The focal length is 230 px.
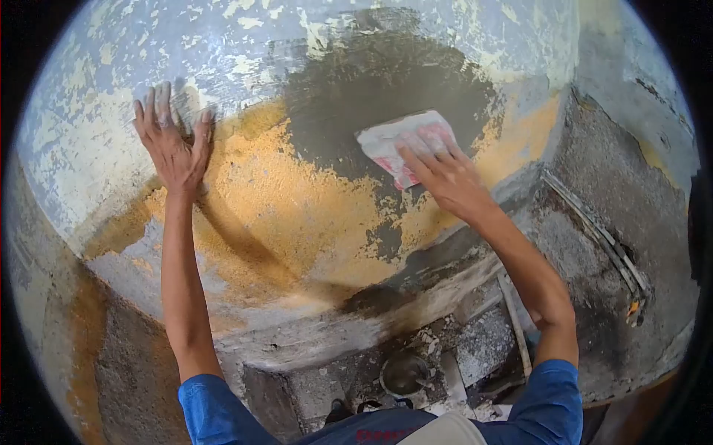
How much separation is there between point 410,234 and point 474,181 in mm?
363

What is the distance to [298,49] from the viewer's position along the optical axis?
0.247 meters

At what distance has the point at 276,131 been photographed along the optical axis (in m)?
0.334

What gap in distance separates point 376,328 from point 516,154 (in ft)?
3.162

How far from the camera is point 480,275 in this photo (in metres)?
1.081

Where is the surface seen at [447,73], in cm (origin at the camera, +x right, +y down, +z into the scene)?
(16.8, -29.1, 33.7)

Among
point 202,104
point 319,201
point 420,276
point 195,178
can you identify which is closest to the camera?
point 202,104

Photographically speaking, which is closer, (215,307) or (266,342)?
(215,307)

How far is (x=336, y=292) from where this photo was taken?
2.556 ft

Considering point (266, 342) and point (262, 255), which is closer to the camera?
point (262, 255)

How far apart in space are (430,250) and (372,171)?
44.8cm

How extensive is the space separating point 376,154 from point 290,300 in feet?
1.865

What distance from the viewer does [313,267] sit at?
62.2cm

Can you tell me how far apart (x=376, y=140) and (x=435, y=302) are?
3.209ft

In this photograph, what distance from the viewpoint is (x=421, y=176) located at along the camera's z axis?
0.324 metres

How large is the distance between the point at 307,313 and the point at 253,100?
0.759 metres

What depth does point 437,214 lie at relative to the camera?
63.4 cm

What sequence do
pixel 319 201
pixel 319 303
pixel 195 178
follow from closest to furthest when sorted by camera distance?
pixel 195 178 → pixel 319 201 → pixel 319 303

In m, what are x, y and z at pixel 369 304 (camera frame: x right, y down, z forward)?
(0.043, 0.301, 0.861)

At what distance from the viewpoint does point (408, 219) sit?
1.990 feet

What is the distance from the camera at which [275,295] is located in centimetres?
66.4

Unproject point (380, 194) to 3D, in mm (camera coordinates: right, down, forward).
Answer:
(50, -74, 516)

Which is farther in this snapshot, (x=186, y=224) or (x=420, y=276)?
(x=420, y=276)
